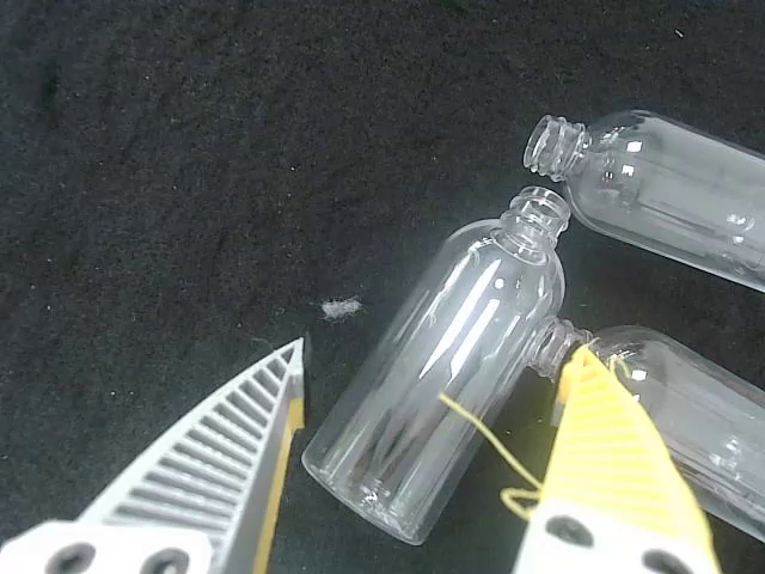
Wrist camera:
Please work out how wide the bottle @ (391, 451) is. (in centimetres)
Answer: Probably around 4.0 centimetres.
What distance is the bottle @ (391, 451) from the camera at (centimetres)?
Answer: I'd estimate 15.3 centimetres.
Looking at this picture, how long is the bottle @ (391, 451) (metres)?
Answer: Roughly 0.108 metres.
